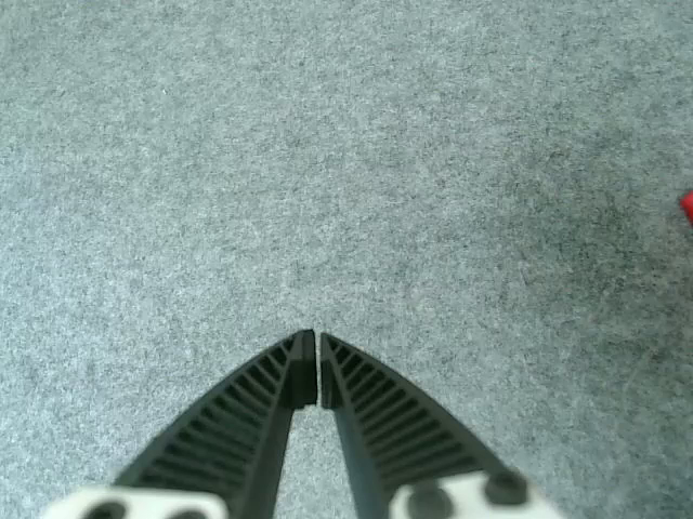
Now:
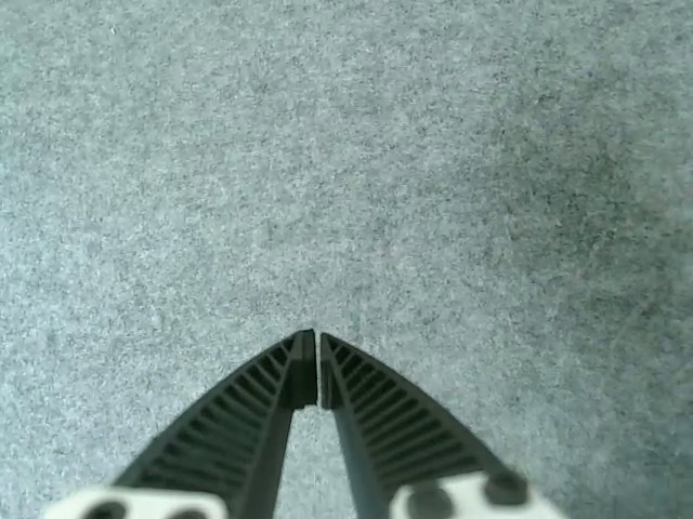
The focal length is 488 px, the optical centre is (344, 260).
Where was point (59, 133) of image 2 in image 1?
[110, 180]
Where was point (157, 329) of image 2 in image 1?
[189, 361]
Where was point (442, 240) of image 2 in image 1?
[459, 284]
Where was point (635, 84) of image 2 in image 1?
[639, 144]
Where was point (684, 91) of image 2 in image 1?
[687, 150]
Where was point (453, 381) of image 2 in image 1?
[469, 419]
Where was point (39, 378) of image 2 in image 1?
[76, 406]
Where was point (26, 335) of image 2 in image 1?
[67, 364]
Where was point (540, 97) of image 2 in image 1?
[551, 154]
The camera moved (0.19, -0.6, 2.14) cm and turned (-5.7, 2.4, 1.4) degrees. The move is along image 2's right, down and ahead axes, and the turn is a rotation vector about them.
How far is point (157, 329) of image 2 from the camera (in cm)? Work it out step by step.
Match in image 1: (189, 361)
Lens distortion: small
Without the rotation = (189, 361) rotated by (5.7, -2.4, -1.4) degrees = (171, 316)
Parallax in x = 171 − 157 = 14 px
Pixels from centre = 171 − 344 = -173 px
Depth = (focal length × move right − pixels from centre × move ahead) ÷ parallax = (488 × 0.19 − (-173) × 2.14) ÷ 14 = (92.72 − (-370.22)) ÷ 14 = 462.94 ÷ 14 = 33.1 cm
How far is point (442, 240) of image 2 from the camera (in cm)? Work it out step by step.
Match in image 1: (459, 284)
Lens distortion: small
Without the rotation = (459, 284) rotated by (5.7, -2.4, -1.4) degrees = (438, 233)
Parallax in y = 233 − 240 = -7 px, too small to triangulate
Depth ≈ 29.2 cm
